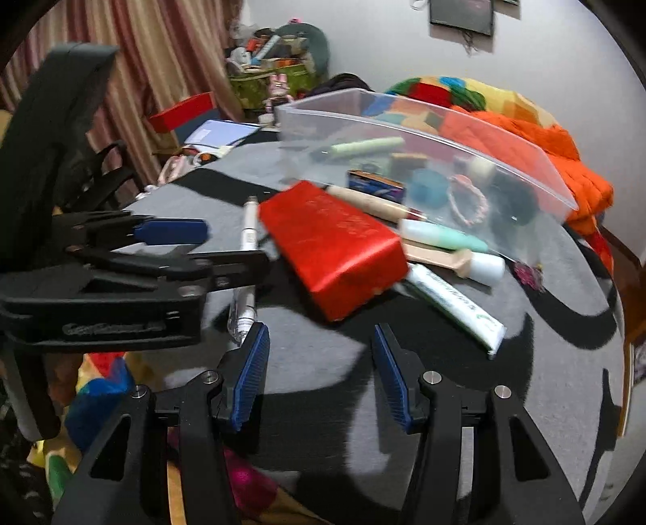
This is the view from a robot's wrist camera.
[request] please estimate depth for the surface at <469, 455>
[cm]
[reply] 7.6 centimeters
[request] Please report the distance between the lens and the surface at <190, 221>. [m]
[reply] 0.162 meters
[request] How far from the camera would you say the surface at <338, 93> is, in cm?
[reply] 24.2 centimeters
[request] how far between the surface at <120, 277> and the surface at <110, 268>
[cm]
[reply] 1.0 centimeters
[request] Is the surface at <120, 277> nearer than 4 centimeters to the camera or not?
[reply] no
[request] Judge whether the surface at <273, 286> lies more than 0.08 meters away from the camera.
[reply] yes
